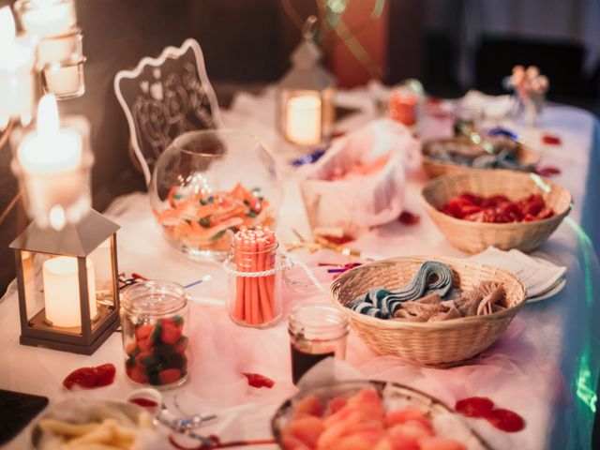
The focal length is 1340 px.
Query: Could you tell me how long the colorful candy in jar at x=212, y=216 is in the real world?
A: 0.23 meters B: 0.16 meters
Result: B
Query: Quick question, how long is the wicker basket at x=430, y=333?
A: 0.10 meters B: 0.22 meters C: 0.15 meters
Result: B
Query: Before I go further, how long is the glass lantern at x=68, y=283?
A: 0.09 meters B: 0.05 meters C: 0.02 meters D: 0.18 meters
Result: D
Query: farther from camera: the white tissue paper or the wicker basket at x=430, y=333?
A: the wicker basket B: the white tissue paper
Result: B
